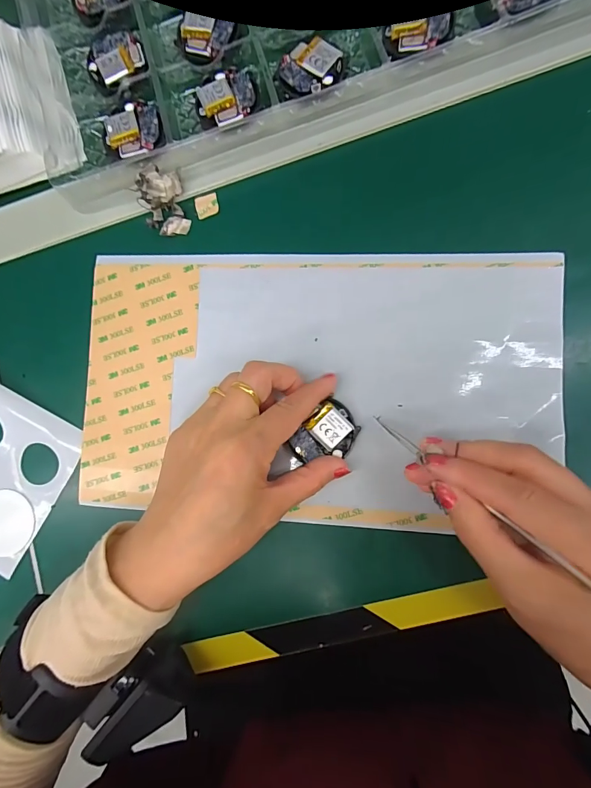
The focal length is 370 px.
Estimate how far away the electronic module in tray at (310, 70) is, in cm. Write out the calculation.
Edges: (278, 79), (343, 52)
Physical span ≈ 4.5 cm
Apparent span = √((343 - 278)² + (79 - 52)²) = 70 px
Distance from the camera = focal length · physical span / apparent span = 370 · 4.5 / 70 = 23.8 cm
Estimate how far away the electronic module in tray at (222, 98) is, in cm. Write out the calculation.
Edges: (194, 96), (258, 96)
Physical span ≈ 4.2 cm
Apparent span = 258 - 194 = 64 px
Distance from the camera = focal length · physical span / apparent span = 370 · 4.2 / 64 = 24.3 cm
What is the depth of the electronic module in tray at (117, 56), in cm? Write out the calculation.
Edges: (88, 73), (141, 43)
Physical span ≈ 4.2 cm
Apparent span = √((141 - 88)² + (73 - 43)²) = 61 px
Distance from the camera = focal length · physical span / apparent span = 370 · 4.2 / 61 = 25.5 cm
